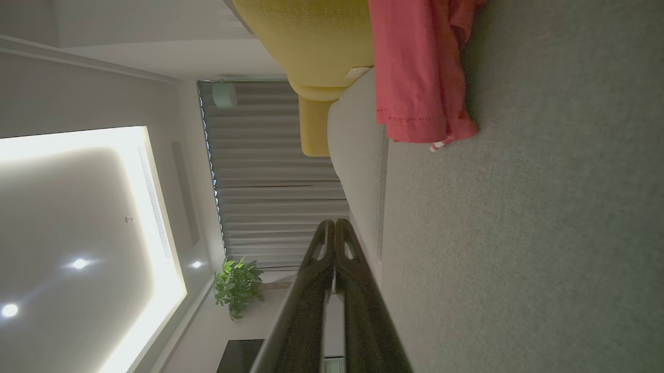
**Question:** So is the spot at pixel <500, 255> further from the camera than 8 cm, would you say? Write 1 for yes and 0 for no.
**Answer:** 1

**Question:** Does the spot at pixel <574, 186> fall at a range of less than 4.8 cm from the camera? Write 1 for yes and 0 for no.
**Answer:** 0

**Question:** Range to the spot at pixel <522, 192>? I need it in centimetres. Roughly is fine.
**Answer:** about 14 cm

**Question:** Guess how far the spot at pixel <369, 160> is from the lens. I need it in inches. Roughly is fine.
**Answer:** about 27 in

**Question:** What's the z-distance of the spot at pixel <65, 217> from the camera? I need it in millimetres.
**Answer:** about 2030 mm

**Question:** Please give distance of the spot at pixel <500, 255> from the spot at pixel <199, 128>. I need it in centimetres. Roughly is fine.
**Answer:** about 420 cm

